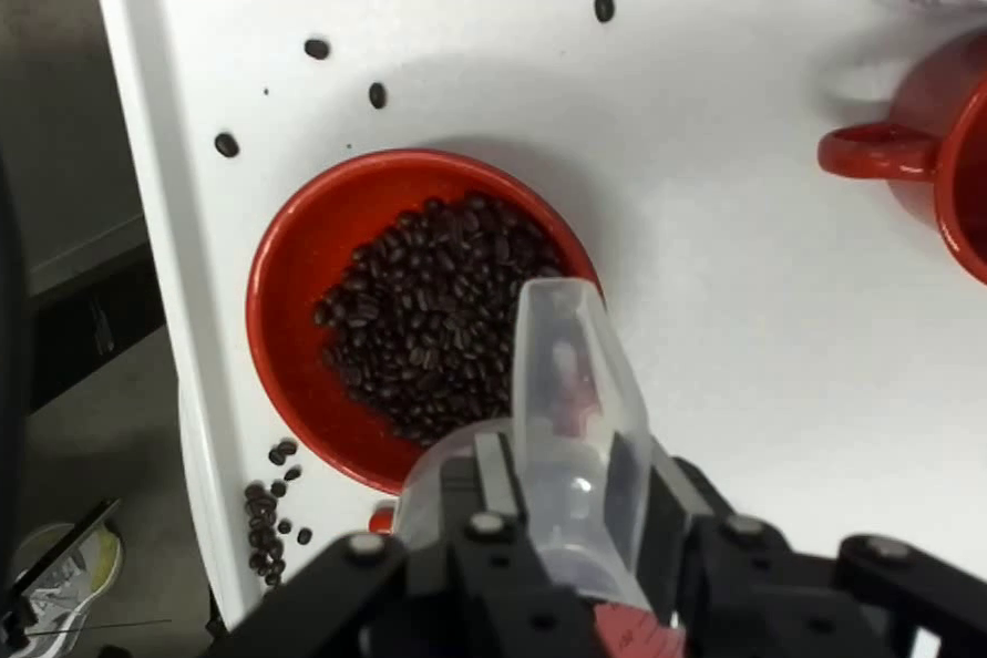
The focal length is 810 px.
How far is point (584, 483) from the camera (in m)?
0.155
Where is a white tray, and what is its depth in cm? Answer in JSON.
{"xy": [826, 352], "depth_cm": 37.3}
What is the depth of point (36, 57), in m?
1.245
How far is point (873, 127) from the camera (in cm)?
30.8
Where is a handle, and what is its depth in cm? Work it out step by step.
Position in the image: (881, 151)
Edge pixels: (817, 148), (936, 153)
Size in pixels = sqrt((936 - 817)**2 + (153 - 148)**2) = 119 px
Physical size ~ 4.1 cm
Depth = focal length * physical size / size in pixels = 810 * 4.1 / 119 = 27.9 cm
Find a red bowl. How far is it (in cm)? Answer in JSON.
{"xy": [339, 212], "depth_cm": 37.4}
